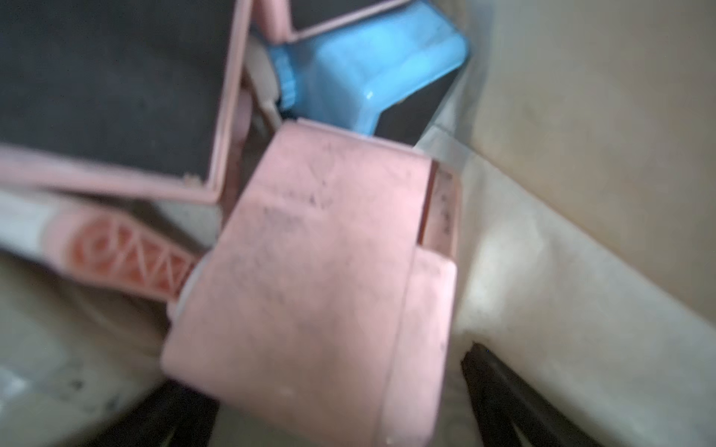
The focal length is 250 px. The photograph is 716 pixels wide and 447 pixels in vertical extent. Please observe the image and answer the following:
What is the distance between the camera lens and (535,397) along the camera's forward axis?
68 mm

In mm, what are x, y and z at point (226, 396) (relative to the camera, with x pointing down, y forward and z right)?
(37, 57, -28)

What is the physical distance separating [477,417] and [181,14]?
0.137m

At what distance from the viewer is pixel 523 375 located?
112mm

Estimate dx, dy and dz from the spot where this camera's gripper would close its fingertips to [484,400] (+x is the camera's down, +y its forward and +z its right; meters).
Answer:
(0.007, -0.010, 0.046)

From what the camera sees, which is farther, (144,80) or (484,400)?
(484,400)

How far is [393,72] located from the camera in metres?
0.082

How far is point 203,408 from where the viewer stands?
83 millimetres

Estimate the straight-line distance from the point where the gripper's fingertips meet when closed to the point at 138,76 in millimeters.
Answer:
99

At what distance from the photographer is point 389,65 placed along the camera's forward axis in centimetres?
8.2

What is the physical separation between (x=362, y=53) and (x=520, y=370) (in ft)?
0.457

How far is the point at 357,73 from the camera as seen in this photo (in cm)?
7.9

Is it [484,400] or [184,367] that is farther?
[484,400]

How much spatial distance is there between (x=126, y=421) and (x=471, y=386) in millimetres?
106

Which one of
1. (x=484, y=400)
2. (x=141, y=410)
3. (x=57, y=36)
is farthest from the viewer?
(x=484, y=400)

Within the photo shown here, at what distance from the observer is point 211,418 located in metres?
0.087

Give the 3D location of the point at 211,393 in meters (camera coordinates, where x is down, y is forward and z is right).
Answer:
(0.037, 0.057, -0.031)

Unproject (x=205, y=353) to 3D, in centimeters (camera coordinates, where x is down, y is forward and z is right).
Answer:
(2.9, 5.8, -3.3)

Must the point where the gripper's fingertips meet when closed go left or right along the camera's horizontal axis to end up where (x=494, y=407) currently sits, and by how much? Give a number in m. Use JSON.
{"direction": "right", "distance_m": 0.047}

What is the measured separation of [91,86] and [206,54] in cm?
2.2

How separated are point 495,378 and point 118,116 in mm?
117

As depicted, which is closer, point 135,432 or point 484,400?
point 135,432

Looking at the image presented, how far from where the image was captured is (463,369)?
9.9cm

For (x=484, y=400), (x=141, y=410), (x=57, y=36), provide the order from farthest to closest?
1. (x=484, y=400)
2. (x=141, y=410)
3. (x=57, y=36)

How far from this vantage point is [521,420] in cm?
6.8

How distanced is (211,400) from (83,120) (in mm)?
84
